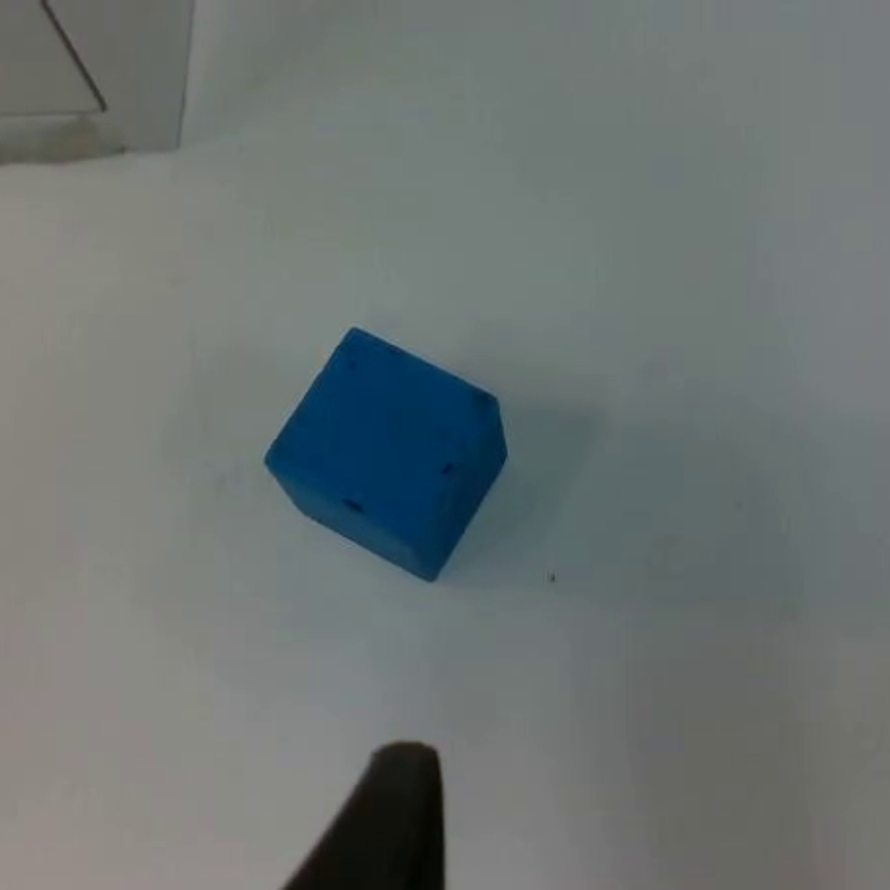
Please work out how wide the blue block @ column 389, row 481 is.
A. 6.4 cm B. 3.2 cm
A.
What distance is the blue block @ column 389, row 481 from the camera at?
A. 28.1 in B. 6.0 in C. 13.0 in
C.
